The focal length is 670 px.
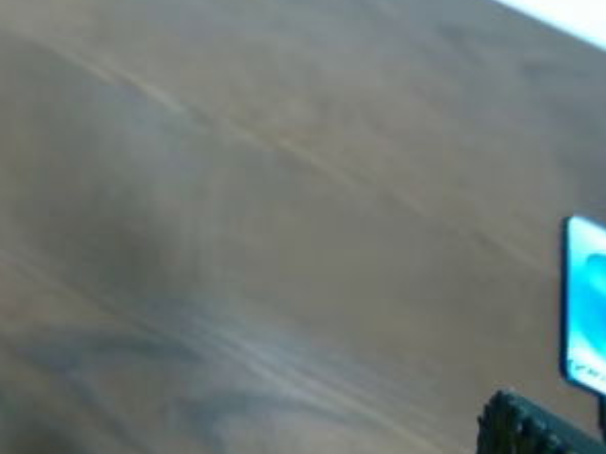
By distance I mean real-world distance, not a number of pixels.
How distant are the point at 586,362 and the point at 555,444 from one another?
47.9cm

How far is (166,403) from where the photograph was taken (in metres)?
0.385

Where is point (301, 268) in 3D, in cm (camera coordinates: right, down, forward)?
(-0.3, 2.9, 47.1)

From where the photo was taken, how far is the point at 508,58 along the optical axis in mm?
701

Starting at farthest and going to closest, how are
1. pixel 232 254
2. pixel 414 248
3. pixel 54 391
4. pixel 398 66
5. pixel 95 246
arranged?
pixel 398 66 > pixel 414 248 > pixel 232 254 > pixel 95 246 > pixel 54 391

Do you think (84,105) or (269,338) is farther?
(84,105)

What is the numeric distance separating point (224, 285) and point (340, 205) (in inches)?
4.84

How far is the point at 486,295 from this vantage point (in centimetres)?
52.9

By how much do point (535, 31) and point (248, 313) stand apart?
1.627ft

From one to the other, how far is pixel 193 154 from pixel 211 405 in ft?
0.599

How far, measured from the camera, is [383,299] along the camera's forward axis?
48.7cm

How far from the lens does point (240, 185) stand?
1.595ft

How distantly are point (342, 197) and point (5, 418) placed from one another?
0.288 m

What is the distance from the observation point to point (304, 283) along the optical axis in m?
0.466

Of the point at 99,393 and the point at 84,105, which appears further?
the point at 84,105

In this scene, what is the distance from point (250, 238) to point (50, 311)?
14.8 centimetres

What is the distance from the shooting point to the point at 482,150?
613mm

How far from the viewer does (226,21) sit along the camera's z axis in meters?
0.567

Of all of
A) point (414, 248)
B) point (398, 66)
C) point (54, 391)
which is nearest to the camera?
point (54, 391)

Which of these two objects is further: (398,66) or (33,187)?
(398,66)

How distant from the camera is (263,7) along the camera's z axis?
59.6 centimetres

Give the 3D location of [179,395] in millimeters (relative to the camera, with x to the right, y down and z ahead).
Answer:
(-74, 99, 390)

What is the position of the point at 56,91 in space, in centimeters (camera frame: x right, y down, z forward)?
(-18.0, -9.9, 45.8)
